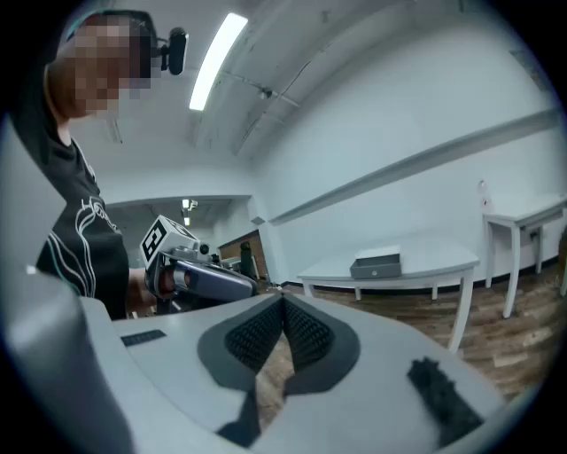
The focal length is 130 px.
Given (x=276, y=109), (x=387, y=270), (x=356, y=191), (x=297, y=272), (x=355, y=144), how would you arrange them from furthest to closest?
(x=297, y=272), (x=276, y=109), (x=356, y=191), (x=355, y=144), (x=387, y=270)

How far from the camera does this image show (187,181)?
73.52 inches

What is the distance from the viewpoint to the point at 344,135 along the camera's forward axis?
4.283 feet

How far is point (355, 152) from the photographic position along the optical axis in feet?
4.137

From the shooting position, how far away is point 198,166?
1.999 m

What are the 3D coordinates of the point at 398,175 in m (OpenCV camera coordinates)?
(1.184, -0.528, 1.090)

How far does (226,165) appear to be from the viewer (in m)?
2.314

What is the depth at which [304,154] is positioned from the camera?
1.736m

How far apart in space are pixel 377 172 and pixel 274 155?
1650mm

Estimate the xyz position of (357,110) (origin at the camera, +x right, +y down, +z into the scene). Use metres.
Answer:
(0.835, -1.316, 1.124)

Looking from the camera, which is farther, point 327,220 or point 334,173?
point 327,220

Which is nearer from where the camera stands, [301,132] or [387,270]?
[387,270]

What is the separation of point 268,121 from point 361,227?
7.088ft

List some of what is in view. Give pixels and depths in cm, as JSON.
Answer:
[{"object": "box", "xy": [375, 262], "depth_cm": 60.3}]

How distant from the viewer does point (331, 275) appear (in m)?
0.709

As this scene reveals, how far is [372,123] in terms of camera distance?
3.475 feet

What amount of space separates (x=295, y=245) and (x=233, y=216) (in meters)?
2.324

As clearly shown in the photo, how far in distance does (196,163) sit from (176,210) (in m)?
2.447
